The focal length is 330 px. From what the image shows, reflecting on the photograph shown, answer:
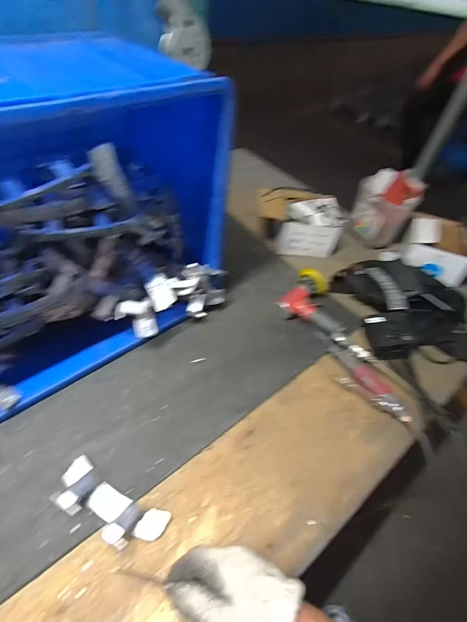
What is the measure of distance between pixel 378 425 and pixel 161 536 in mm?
362

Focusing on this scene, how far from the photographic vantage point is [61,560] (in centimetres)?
40.5

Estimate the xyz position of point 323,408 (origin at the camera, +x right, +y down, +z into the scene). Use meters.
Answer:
(0.154, 0.166, 0.562)

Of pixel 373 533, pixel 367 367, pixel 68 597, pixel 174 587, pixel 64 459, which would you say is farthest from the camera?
pixel 373 533

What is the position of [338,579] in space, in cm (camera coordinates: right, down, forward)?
(36.6, 93.0, 114.6)

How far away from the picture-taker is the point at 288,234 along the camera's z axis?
2.672 ft

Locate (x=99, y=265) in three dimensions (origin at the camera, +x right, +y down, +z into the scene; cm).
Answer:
(-23.8, -8.2, 57.9)

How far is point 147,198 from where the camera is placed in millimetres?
551

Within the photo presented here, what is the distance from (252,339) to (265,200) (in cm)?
36.9

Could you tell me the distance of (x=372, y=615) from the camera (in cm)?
107.5

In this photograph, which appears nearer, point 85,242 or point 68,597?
point 68,597

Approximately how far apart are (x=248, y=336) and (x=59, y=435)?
35.3 cm

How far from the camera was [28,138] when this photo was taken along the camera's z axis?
0.541 metres

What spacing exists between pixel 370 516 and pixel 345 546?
0.143 metres

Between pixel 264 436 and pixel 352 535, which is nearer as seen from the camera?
pixel 264 436

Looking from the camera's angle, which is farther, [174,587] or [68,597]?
[68,597]

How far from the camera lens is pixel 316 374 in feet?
1.958

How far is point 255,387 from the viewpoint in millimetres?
574

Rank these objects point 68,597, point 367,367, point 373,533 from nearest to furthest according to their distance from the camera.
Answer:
point 68,597
point 367,367
point 373,533

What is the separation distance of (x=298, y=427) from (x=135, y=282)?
36.3 cm

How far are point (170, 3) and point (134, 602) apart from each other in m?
1.205

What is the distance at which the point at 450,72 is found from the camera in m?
1.793
